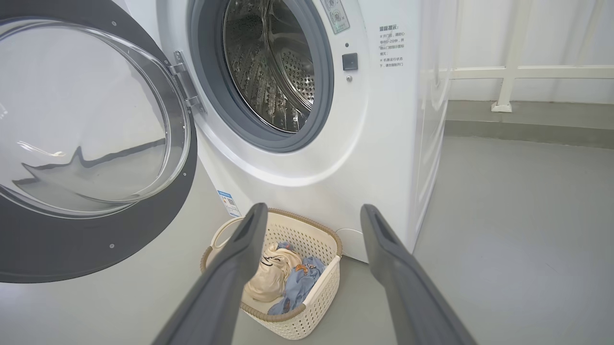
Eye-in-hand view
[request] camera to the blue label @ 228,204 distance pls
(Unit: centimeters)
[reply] Approx. 79.2cm.
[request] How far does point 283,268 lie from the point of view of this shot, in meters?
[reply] Approx. 0.571m.
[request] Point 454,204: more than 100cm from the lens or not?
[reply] No.
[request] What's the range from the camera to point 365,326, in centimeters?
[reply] Approx. 48.4cm.
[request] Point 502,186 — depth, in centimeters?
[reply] Approx. 72.5cm.
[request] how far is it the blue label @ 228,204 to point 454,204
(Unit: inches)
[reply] Approx. 28.2in.
